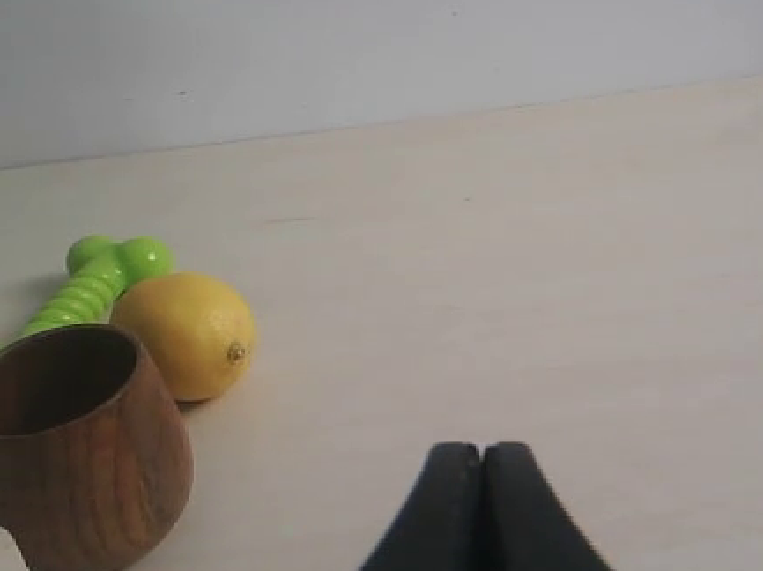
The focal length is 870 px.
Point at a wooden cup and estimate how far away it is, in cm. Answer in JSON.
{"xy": [78, 459], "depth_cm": 29.1}
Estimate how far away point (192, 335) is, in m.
0.38
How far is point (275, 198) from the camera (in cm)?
58.7
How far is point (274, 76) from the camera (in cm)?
65.4
